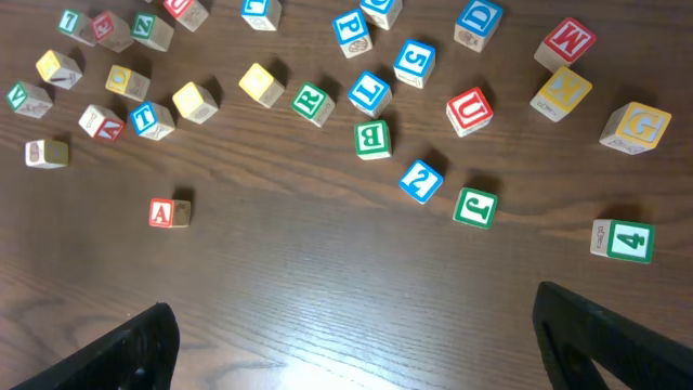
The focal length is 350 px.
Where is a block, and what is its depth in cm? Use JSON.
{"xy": [566, 88], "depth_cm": 29.0}
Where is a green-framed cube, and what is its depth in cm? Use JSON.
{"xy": [478, 202], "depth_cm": 30.2}
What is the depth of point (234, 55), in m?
0.406
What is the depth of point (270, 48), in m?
0.396
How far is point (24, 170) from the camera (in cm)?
47.5
